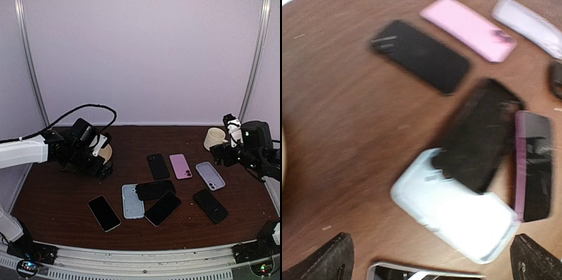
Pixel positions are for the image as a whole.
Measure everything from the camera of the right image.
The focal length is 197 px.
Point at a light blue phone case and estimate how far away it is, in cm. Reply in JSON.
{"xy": [454, 212], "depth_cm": 22.3}
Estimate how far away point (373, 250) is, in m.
0.209
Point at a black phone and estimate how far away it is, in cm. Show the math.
Position in the image: (481, 137)
Opposite edges: (454, 117), (508, 154)
Size in pixels = sqrt((508 - 454)^2 + (154 - 117)^2) = 65 px
Physical size ≈ 8.6 cm
Depth = focal length * physical size / size in pixels = 197 * 8.6 / 65 = 26.1 cm
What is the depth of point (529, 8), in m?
0.313
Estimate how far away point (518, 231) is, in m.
0.230
